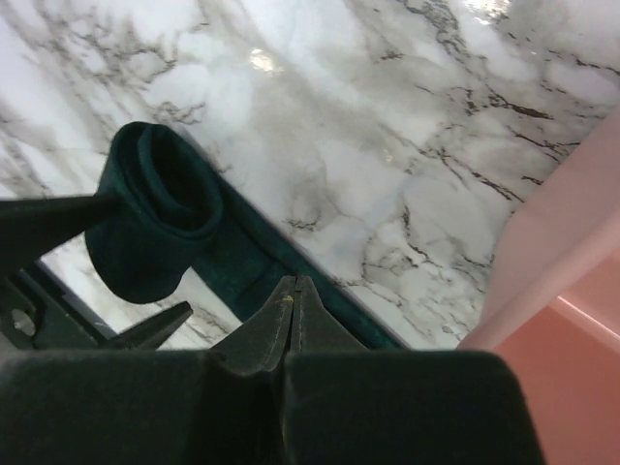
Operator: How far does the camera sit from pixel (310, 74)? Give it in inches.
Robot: Its depth is about 6.1 inches.
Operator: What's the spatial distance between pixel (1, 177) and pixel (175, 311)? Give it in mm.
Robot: Approximately 237 millimetres.
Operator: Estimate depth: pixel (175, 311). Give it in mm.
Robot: Pixel (175, 311) sits about 156 millimetres away.
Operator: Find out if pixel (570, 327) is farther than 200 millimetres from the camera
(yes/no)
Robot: no
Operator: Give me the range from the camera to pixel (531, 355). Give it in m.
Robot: The depth is 0.155 metres.
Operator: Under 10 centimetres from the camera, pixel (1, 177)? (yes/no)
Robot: no
